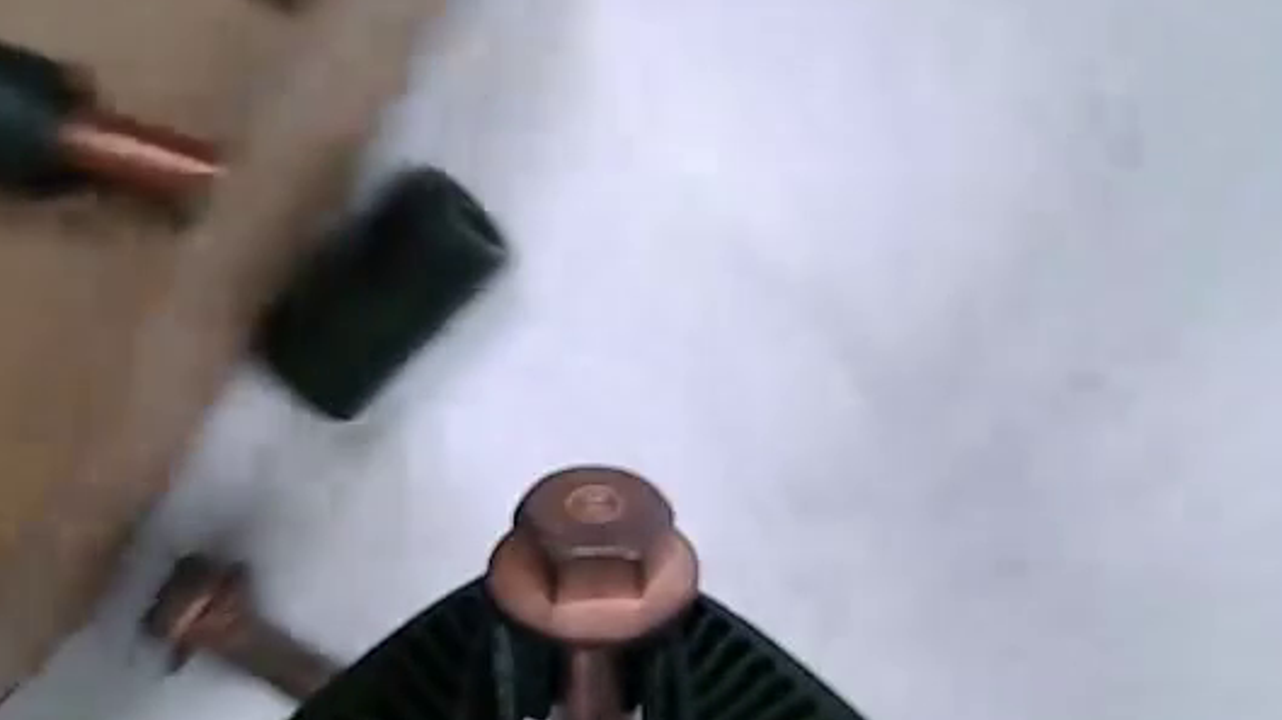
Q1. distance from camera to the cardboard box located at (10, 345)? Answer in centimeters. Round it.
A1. about 17 centimeters

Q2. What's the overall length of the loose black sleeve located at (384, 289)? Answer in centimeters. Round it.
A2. about 4 centimeters

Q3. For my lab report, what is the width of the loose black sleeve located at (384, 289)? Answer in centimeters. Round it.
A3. about 2 centimeters

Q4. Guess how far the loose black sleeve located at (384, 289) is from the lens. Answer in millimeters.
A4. about 154 millimeters

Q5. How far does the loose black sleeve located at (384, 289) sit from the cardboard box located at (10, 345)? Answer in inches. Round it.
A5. about 3 inches

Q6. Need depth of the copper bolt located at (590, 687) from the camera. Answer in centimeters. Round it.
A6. about 12 centimeters

